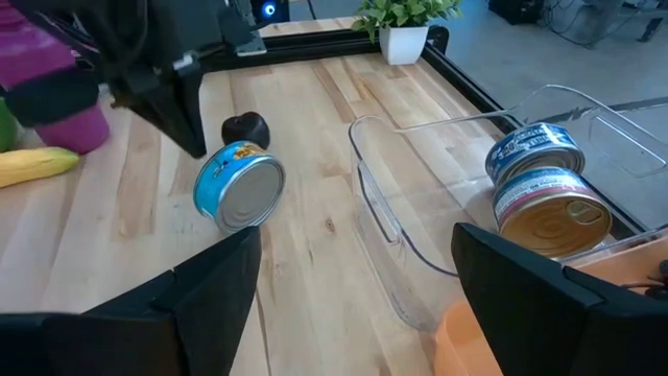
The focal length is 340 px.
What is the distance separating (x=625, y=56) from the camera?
2.616m

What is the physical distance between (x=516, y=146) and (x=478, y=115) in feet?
0.574

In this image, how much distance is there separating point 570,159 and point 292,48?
1.536ft

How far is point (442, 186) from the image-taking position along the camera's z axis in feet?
1.288

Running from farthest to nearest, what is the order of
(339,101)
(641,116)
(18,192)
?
(641,116)
(339,101)
(18,192)

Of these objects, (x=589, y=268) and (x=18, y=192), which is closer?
(x=589, y=268)

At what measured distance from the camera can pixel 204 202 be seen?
284 mm

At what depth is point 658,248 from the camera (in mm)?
263

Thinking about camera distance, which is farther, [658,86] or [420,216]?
[658,86]

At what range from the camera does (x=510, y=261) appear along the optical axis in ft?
0.256

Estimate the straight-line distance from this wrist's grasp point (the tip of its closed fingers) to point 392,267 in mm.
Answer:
219

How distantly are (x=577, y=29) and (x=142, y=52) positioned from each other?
141.99 inches

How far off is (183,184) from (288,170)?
0.396 feet

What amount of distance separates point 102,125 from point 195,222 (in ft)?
0.691

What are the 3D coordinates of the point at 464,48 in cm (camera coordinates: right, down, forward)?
(106.0, -109.3, 269.6)

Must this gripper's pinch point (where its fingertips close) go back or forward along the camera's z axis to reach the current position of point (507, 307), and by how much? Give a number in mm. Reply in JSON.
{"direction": "back", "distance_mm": 30}

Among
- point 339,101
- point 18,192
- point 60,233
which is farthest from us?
point 339,101

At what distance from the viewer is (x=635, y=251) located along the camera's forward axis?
10.29 inches

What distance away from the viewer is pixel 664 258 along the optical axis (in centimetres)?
26.5

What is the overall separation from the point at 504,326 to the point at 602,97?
110.56 inches

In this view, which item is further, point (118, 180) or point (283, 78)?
point (283, 78)

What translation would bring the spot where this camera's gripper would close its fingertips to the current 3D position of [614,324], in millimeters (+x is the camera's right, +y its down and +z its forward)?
(35, 4, -55)

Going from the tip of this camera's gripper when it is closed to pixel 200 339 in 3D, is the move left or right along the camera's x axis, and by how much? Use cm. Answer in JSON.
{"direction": "left", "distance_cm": 3.7}

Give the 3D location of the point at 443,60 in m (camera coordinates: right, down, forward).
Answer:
(0.194, -0.220, 0.592)

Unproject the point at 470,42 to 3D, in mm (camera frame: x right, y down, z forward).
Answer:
(1136, -1179, 2778)

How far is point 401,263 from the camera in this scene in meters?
0.319

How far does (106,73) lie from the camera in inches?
9.43
